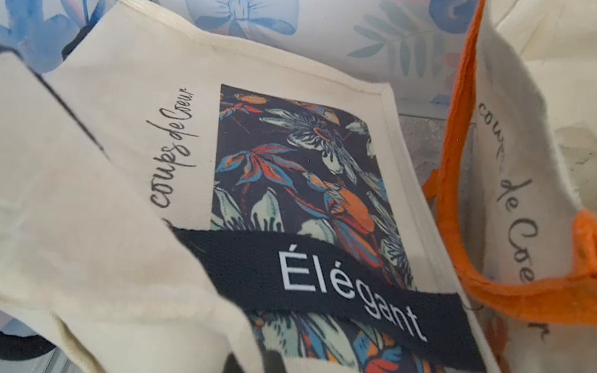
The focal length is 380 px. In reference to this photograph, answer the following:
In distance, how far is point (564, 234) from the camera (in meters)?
0.158

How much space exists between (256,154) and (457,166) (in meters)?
0.130

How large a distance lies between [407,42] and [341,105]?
0.136 m

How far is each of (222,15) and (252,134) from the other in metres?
0.259

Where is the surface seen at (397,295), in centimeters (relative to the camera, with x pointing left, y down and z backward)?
(-4.9, 5.1, -20.8)

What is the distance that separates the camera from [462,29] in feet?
1.312

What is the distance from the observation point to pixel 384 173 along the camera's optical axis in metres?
0.299

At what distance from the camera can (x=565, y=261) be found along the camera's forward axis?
0.156m

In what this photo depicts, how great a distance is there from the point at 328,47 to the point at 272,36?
0.068m

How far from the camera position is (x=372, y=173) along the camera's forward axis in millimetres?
290

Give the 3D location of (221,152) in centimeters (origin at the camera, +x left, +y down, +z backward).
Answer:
(4.7, -1.9, -22.3)

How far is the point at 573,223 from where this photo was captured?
140 mm

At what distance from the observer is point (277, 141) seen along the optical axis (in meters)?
0.253

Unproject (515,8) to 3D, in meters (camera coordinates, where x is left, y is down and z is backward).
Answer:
(-0.132, -0.104, -0.245)

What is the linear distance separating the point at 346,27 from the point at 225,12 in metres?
0.144

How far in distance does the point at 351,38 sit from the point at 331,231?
0.931 ft

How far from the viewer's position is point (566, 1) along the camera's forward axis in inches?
10.93

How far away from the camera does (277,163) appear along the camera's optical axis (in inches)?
9.16
